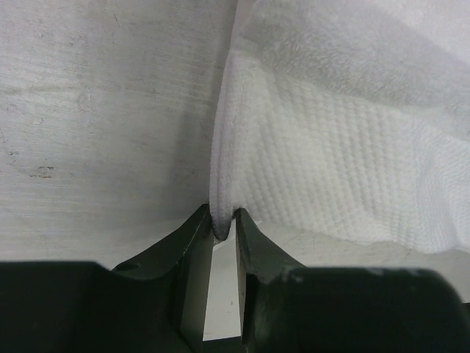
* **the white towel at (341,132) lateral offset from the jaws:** 0.06 m to the right
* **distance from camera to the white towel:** 0.15 m
